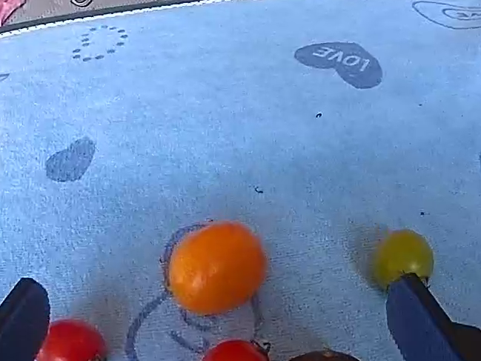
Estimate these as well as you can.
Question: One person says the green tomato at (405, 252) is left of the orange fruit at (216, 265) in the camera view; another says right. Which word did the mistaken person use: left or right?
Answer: left

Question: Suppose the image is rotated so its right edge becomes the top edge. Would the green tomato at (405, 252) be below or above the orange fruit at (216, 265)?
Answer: above

